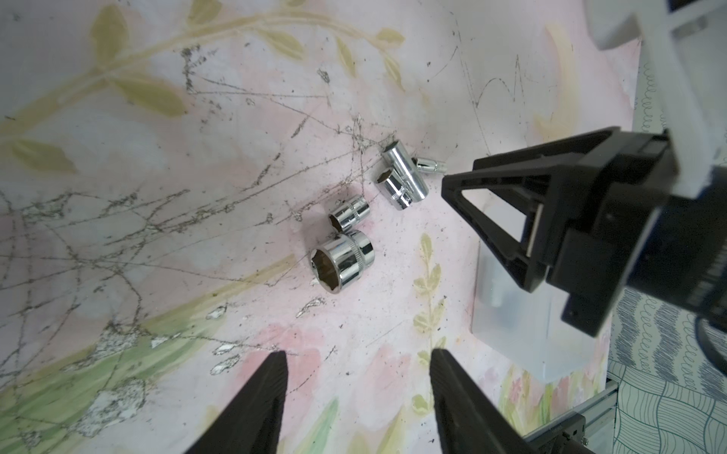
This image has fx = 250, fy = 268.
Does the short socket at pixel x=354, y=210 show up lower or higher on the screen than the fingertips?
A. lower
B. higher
B
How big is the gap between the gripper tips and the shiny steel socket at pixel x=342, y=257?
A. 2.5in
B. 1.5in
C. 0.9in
A
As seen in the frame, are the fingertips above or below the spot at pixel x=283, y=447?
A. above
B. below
A
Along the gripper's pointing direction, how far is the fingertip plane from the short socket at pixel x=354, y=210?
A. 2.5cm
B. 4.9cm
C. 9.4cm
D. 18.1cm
C
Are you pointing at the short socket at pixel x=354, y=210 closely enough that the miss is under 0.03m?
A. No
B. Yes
B
